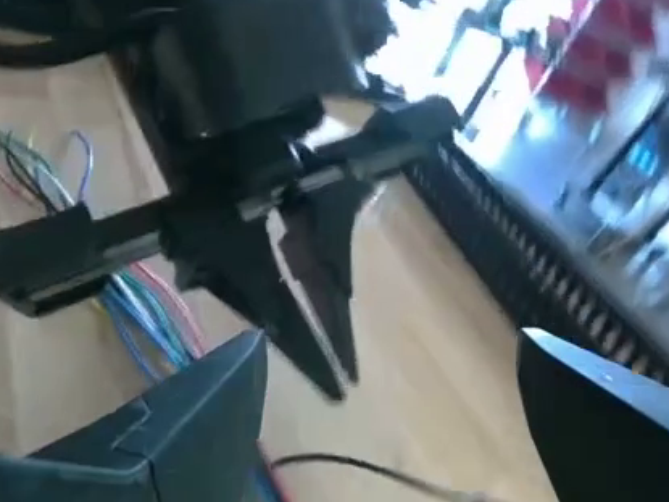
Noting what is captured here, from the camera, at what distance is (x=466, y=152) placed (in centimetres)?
51.4

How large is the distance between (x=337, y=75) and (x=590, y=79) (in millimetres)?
3588

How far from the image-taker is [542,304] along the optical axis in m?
0.375

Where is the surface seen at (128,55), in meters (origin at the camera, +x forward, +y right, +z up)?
(0.178, -0.069, 0.065)

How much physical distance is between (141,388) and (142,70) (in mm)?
137

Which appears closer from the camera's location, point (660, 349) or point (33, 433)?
point (33, 433)

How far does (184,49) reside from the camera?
0.144 m

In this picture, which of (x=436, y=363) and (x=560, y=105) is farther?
(x=560, y=105)

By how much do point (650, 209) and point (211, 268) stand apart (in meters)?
3.386

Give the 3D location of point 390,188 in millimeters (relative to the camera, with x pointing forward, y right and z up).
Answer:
(495, 53, 59)

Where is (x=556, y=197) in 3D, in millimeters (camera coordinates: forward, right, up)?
(3276, 1407, 335)

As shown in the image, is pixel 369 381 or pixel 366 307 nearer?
pixel 369 381

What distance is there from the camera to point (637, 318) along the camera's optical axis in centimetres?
45.0

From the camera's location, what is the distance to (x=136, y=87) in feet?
0.584

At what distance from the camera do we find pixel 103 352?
0.793 feet

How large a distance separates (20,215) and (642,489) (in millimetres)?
308

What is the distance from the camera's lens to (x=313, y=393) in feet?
0.889

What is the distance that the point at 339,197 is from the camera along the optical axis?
19.7 centimetres

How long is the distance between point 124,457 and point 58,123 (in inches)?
14.52

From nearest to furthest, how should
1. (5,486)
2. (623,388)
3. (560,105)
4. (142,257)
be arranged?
1. (5,486)
2. (623,388)
3. (142,257)
4. (560,105)

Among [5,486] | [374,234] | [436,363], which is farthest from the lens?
[374,234]

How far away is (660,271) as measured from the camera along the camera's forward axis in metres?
2.928
